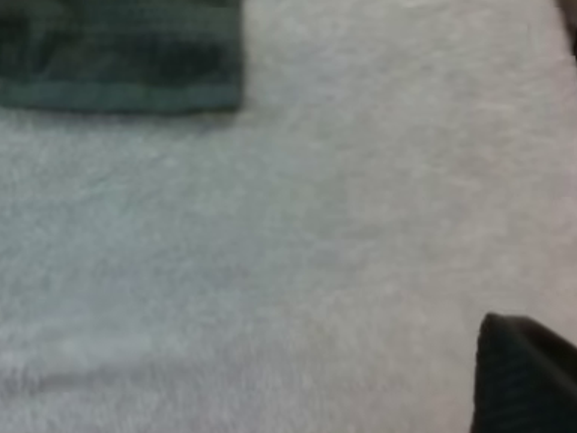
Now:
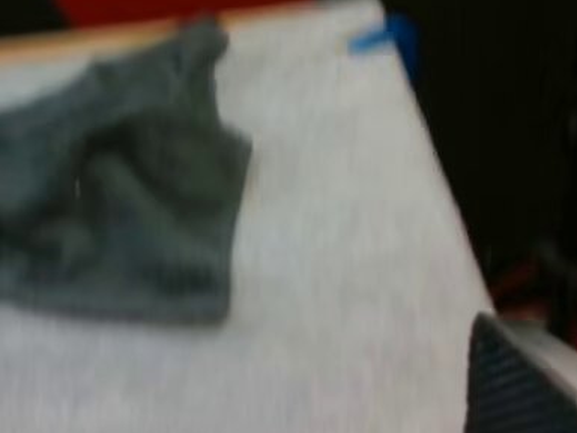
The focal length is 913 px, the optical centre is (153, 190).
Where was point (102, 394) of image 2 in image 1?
[98, 211]
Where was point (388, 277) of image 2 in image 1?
[441, 31]
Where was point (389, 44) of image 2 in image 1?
out of view
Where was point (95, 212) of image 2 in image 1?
out of view
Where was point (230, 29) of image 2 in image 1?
out of view
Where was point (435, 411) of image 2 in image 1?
[500, 210]
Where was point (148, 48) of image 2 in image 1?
out of view
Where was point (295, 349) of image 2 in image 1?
[326, 138]
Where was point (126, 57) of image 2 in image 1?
out of view
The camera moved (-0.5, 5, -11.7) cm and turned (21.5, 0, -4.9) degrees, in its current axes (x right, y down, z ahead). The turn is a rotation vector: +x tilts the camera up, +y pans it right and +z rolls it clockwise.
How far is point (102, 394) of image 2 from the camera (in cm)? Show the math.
Same point in image 1: (98, 211)
Lens distortion: small
With the camera's turn undone = (98, 211) rotated by (-21.5, 0, 4.9) degrees = (76, 568)
Shift in y = 568 - 394 = 174 px
Pixels from centre = 568 - 190 = 378 px
Depth = (focal length * move down - pixels from centre * move ahead) / shift = (913 * 5 - 378 * (-11.7)) / 174 = (4565 - (-4422.6)) / 174 = 8987.6 / 174 = 51.7 cm
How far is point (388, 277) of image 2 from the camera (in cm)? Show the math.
Same point in image 1: (441, 31)
Lens distortion: small
With the camera's turn undone = (441, 31) rotated by (-21.5, 0, 4.9) degrees = (442, 403)
Shift in y = 403 - 277 = 126 px
Pixels from centre = 403 - 190 = 213 px
Depth = (focal length * move down - pixels from centre * move ahead) / shift = (913 * 5 - 213 * (-11.7)) / 126 = (4565 - (-2492.1)) / 126 = 7057.1 / 126 = 56.0 cm
